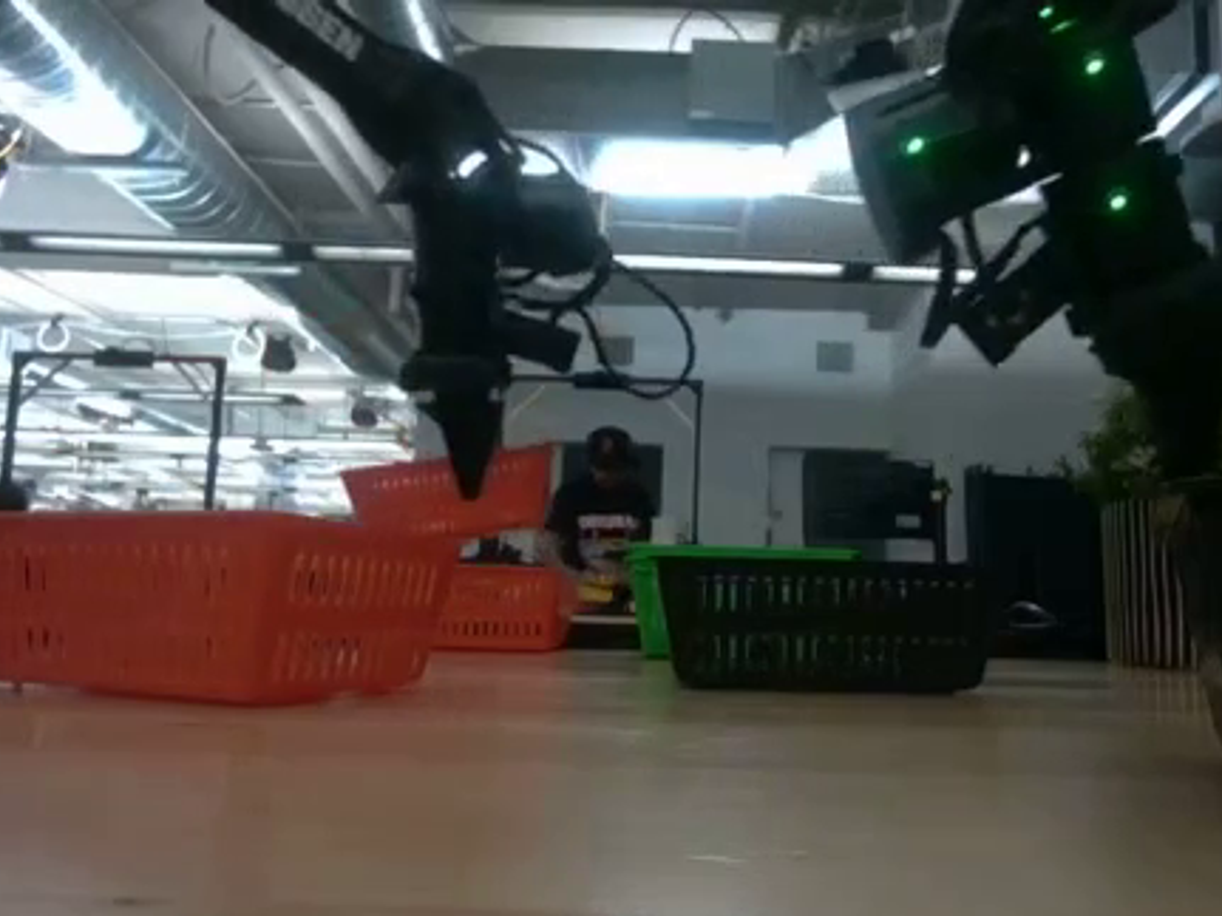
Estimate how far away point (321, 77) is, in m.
0.585
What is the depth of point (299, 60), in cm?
57.6
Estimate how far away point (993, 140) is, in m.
0.405
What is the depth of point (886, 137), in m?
0.412
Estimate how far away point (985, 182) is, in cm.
41.5
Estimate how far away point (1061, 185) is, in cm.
42.1
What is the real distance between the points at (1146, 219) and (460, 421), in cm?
43.3
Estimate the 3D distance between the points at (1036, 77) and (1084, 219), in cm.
6.6
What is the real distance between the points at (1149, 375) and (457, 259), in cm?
42.0
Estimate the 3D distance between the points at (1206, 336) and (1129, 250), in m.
0.074
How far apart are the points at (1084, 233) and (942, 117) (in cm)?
8.4
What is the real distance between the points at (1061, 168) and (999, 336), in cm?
7.8
